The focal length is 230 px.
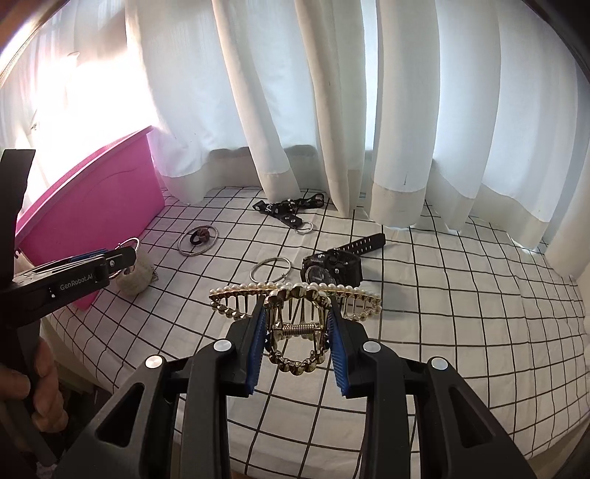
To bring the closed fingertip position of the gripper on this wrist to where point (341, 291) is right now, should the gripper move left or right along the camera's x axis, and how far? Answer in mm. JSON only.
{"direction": "right", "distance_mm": 24}

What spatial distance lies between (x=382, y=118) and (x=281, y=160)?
0.16 m

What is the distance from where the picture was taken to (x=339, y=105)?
23.7 cm

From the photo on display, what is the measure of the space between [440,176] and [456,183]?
4.8 centimetres

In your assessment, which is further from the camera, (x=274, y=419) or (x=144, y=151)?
(x=144, y=151)

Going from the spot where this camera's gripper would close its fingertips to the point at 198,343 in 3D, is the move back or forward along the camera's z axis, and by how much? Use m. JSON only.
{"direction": "forward", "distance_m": 0.092}

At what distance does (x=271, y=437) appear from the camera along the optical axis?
150 mm

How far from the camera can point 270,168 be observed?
0.33 metres

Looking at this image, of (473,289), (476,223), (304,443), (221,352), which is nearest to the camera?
(221,352)

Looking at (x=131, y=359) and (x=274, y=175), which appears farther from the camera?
(x=274, y=175)

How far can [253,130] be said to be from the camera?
29.5cm

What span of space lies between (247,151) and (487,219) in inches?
19.53

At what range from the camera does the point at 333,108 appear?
0.778 feet

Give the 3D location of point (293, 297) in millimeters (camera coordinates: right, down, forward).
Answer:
(-1, 21, 104)

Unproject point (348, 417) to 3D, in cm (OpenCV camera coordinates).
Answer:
(4.7, 14.9, 15.9)

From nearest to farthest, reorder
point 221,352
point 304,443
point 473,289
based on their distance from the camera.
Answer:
point 221,352
point 304,443
point 473,289

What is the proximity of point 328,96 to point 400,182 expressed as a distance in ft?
0.48

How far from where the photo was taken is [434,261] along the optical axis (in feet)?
0.91

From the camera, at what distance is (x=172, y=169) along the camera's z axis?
1.270ft

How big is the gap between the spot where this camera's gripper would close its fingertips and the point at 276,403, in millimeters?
115

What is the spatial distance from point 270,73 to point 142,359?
455mm

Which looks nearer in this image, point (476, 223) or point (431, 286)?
point (431, 286)

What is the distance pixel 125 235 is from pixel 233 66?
340 millimetres

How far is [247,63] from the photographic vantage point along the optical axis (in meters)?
0.22

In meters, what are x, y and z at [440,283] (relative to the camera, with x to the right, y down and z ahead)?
(0.188, 0.042, 0.251)

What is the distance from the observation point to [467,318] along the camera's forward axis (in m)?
0.21

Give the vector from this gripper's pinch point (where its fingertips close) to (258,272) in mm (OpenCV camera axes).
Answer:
(-50, -9, 160)
